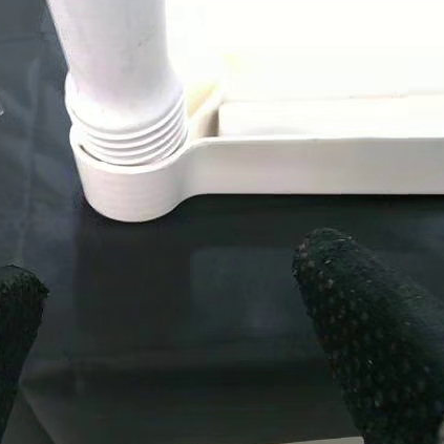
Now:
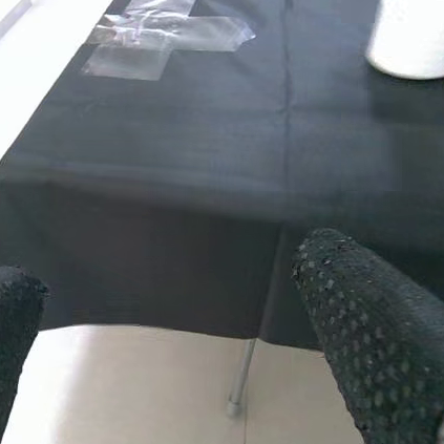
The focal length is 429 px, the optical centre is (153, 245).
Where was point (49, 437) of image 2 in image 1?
out of view
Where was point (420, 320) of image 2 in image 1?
on the gripper
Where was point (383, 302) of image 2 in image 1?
on the gripper
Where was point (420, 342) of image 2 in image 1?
on the gripper
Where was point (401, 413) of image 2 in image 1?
on the gripper
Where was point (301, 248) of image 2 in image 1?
on the gripper
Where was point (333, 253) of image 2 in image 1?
on the gripper
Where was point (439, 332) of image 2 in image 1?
on the gripper
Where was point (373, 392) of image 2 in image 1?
on the gripper
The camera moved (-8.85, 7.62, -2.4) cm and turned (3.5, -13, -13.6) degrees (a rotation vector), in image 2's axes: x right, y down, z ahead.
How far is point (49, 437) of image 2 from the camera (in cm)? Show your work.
In image 1: out of view, so can't triangulate
Depth ≈ 88.1 cm
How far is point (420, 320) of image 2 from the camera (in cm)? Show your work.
In image 1: it moves with the camera, so can't triangulate
Depth ≈ 6.5 cm
